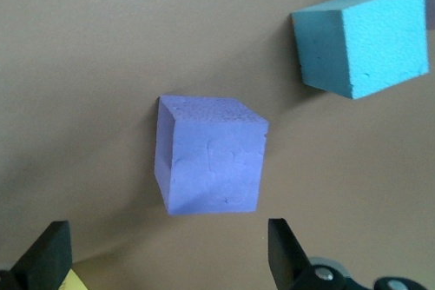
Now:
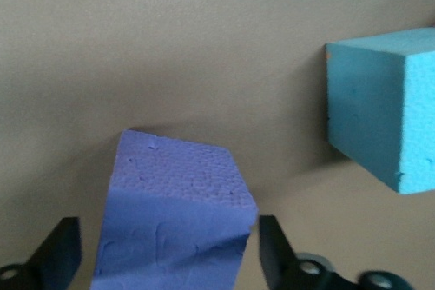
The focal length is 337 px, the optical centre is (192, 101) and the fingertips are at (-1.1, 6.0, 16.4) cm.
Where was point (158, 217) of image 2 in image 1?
[208, 136]
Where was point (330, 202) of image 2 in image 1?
[310, 127]
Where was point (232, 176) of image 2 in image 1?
[245, 110]
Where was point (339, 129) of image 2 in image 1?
[309, 70]
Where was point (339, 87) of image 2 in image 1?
[304, 41]
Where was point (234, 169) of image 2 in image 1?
[245, 107]
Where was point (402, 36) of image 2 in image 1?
out of view
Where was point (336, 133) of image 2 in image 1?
[307, 73]
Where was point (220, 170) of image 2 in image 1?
[236, 108]
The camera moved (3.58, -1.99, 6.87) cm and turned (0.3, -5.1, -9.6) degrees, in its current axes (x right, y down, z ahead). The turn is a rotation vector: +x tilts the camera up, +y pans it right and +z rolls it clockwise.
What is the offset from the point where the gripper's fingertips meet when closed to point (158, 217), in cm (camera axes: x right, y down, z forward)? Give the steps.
In image 1: (208, 136)
Lens distortion: small
Without the rotation = (208, 136) rotated by (-0.3, 5.1, 9.6) degrees = (232, 143)
Disparity in x = 232 - 158 = 74 px
Pixels from centre = 232 - 192 = 40 px
Depth = (focal length * move right - pixels from centre * move ahead) / disparity = (337 * 3.58 - 40 * 6.87) / 74 = (1206.46 - 274.8) / 74 = 931.66 / 74 = 12.6 cm
Right of the camera = (x - centre x) * depth / focal length = (158 - 192) * 12.6 / 337 = -1.3 cm
Down from the camera = (y - centre y) * depth / focal length = (217 - 101) * 12.6 / 337 = 4.3 cm
From the fingertips = (right, down, depth) - fingertips = (-1.3, 4.3, 12.6) - (-1.1, 6.0, 16.4) = (-0.2, -1.7, -3.8) cm
Would the fingertips close on that exact spot? no
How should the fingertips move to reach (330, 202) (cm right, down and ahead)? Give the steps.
In image 1: (310, 127)
Lens distortion: small
Without the rotation = (310, 127) rotated by (-0.3, 5.1, 9.6) degrees = (338, 152)
Disparity in y = 152 - 202 = -50 px
Pixels from centre = 152 - 101 = 51 px
Depth = (focal length * move down - pixels from centre * move ahead) / disparity = (337 * (-1.99) - 51 * 6.87) / (-50) = (-670.63 - 350.37) / (-50) = -1021 / (-50) = 20.4 cm
Right of the camera = (x - centre x) * depth / focal length = (330 - 192) * 20.4 / 337 = 8.4 cm
Down from the camera = (y - centre y) * depth / focal length = (202 - 101) * 20.4 / 337 = 6.1 cm
From the fingertips = (right, down, depth) - fingertips = (8.4, 6.1, 20.4) - (-1.1, 6.0, 16.4) = (9.5, 0.1, 4.0) cm
Would the fingertips close on that exact spot? no
